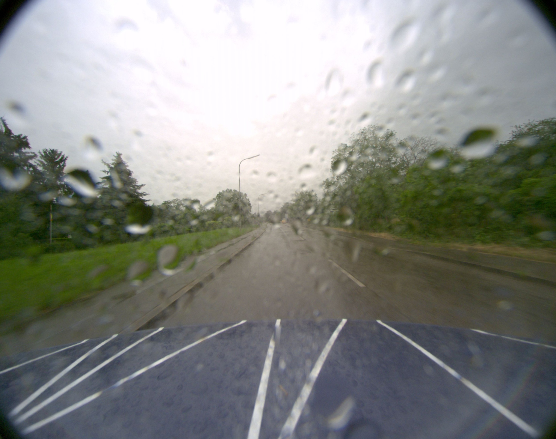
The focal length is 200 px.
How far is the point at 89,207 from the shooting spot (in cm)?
1822

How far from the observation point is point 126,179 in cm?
2010

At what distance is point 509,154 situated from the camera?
34191 millimetres

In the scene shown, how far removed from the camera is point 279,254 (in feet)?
29.8

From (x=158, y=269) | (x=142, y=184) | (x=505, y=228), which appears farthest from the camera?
(x=142, y=184)

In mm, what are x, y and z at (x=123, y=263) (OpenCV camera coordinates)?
(-4859, 1318, 6103)

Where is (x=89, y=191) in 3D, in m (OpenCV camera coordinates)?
(-17.84, -2.81, 18.38)

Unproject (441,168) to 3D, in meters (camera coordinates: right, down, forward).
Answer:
(10.64, -3.50, 12.80)

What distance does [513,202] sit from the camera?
25.2 ft

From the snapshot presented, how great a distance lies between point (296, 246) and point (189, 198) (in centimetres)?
7085

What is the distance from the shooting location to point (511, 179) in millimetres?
32695

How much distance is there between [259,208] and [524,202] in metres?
47.6

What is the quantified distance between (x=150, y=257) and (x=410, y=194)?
50.5 ft

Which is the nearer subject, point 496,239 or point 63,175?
point 496,239

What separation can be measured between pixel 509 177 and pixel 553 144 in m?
6.19

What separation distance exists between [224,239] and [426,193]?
15142 millimetres

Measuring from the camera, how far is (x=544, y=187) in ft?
23.2

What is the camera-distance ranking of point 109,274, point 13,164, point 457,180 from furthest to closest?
point 13,164 > point 457,180 > point 109,274

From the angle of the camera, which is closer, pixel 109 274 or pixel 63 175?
pixel 109 274

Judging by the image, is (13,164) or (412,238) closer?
(412,238)

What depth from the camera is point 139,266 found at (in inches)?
225

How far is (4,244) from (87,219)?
250 inches

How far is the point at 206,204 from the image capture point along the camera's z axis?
4405 centimetres
